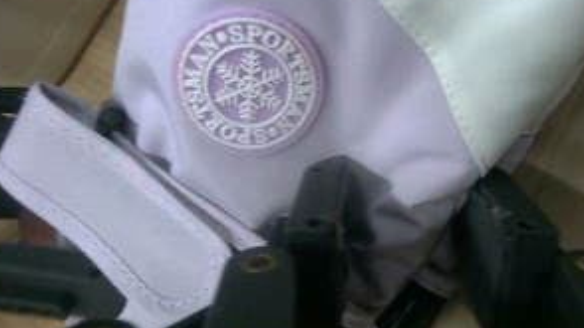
Determine whether the round snowflake badge is wider than 1 centimeter.
(a) No (b) Yes
Answer: b
